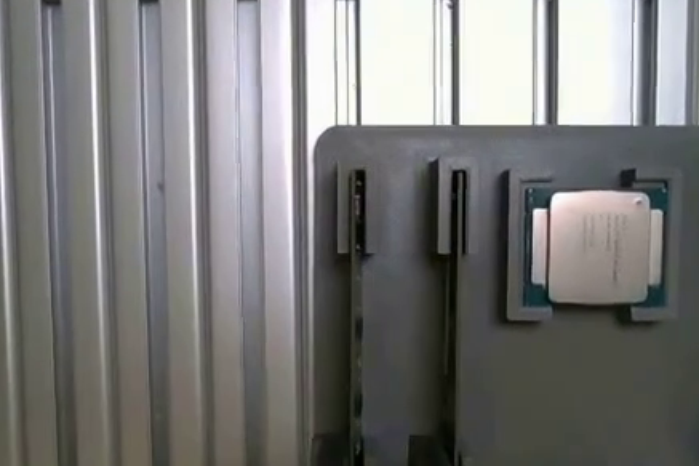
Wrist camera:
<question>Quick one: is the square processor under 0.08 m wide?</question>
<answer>yes</answer>
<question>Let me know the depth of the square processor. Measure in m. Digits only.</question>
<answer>0.233</answer>
